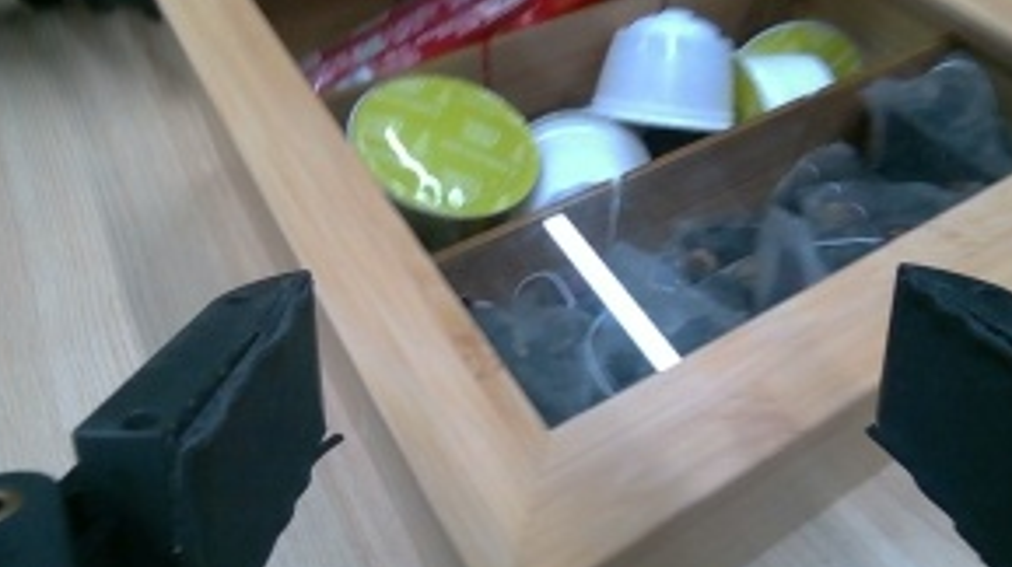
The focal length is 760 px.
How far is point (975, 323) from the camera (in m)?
0.079
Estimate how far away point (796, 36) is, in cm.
26.4
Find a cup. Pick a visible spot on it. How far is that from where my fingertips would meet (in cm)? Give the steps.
Where the fingertips would meet: at (598, 299), depth ~ 11.2 cm
Cup: at (667, 89), depth ~ 23.2 cm
Ahead = object depth - fingertip depth = 23.2 - 11.2 = 12.0 cm
Right of the fingertips ~ 3.0 cm
Down from the fingertips ~ -5.7 cm
Total distance = sqrt(ahead**2 + right**2 + down**2) = sqrt(12.0**2 + 3.0**2 + (-5.7)**2) = 13.6 cm
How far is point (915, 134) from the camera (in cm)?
21.2
